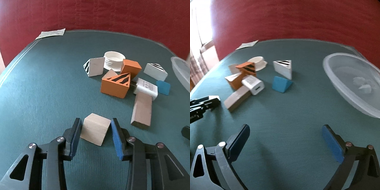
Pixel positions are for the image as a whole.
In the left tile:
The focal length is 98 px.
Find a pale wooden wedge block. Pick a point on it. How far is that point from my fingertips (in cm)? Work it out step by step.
Where the fingertips would meet: pixel (95, 119), depth ≈ 13.1 cm
Pale wooden wedge block: pixel (96, 131), depth ≈ 10.9 cm
Forward = object depth - fingertip depth = 10.9 - 13.1 = -2.2 cm
Right of the fingertips ≈ 0.0 cm
Down from the fingertips ≈ 0.9 cm
Straight-line distance = sqrt(forward^2 + right^2 + down^2) = sqrt((-2.2)^2 + 0.0^2 + 0.9^2) = 2.4 cm
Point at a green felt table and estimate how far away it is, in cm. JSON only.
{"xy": [41, 94], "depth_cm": 15.4}
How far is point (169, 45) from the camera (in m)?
0.555
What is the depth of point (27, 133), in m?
0.108
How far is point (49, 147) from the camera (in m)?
0.061
